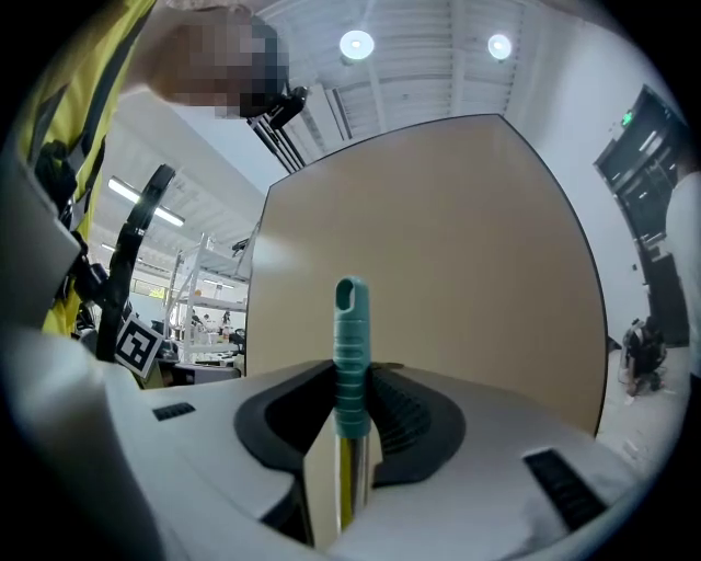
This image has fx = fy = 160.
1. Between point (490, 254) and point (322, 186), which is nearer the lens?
point (490, 254)
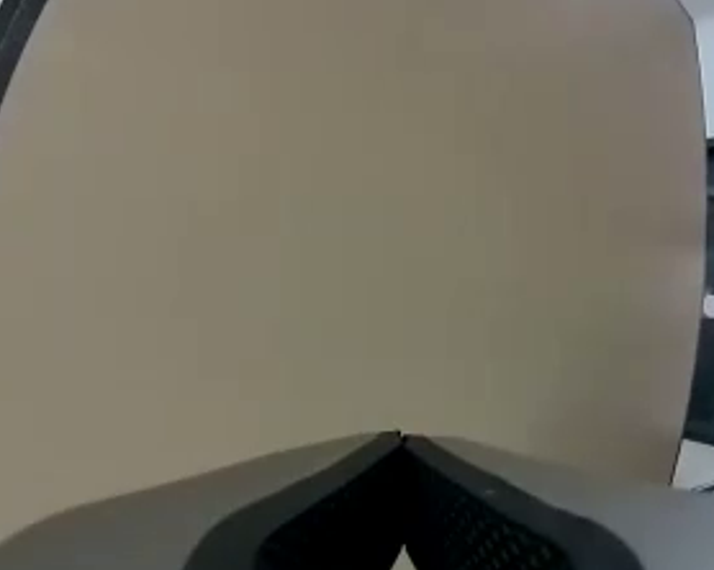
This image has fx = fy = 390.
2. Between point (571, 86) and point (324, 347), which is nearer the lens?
point (324, 347)
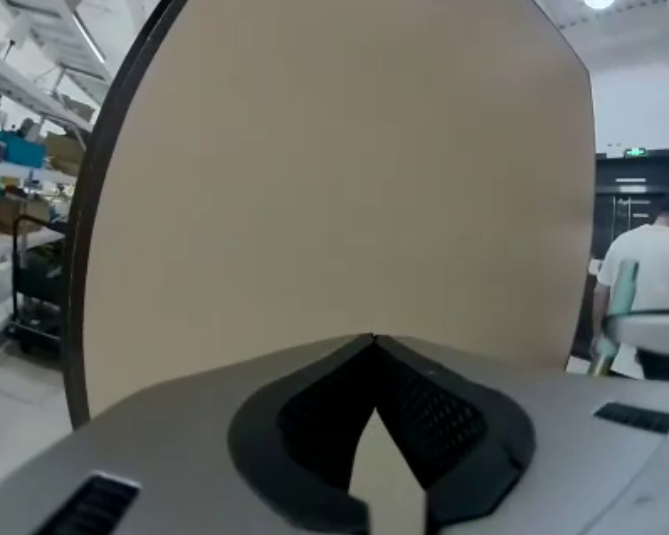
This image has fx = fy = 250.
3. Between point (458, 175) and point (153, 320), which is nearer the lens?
point (153, 320)
